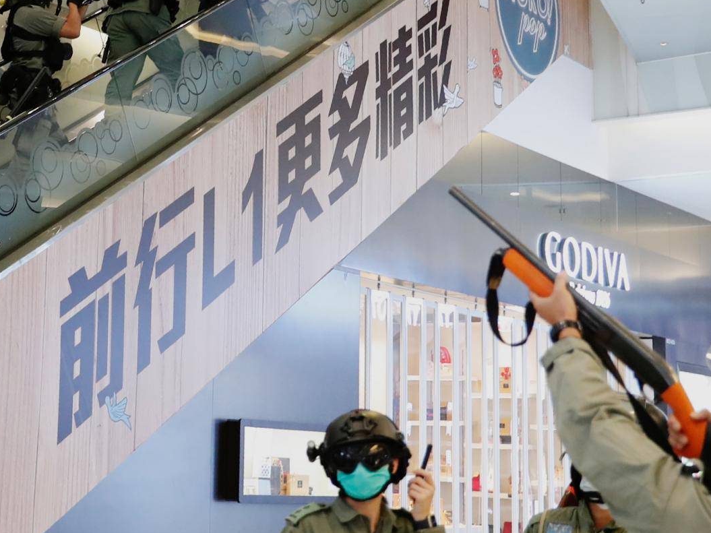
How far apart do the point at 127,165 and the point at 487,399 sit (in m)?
5.72

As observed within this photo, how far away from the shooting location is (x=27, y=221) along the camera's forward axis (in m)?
4.03

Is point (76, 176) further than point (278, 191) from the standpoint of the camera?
No

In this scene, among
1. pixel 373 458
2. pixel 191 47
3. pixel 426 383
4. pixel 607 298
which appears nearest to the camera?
pixel 373 458

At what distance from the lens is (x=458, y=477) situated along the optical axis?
29.3 feet

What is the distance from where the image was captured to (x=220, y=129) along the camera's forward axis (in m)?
4.80

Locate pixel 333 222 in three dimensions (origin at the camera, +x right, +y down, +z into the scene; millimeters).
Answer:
(-113, -228, 5489)

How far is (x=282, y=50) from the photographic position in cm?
546

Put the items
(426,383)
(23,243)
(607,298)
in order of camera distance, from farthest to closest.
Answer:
(607,298) → (426,383) → (23,243)

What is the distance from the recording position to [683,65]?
11397 millimetres

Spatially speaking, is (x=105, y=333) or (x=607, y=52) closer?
(x=105, y=333)

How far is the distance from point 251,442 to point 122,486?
1036 millimetres

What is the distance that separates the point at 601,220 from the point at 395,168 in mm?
6009

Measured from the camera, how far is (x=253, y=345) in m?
6.98

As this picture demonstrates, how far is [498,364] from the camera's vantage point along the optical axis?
32.1 feet

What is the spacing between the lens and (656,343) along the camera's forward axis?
1215 cm

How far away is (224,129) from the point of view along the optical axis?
4.83m

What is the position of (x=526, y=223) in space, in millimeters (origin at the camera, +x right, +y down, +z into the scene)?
(1635, -412, 10183)

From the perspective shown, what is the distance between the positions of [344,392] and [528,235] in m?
3.19

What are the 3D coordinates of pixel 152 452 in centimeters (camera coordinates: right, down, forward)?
(-120, 110, 638)

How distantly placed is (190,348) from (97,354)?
1.68ft

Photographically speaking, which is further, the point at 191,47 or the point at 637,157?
the point at 637,157

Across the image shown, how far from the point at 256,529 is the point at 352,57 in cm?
319
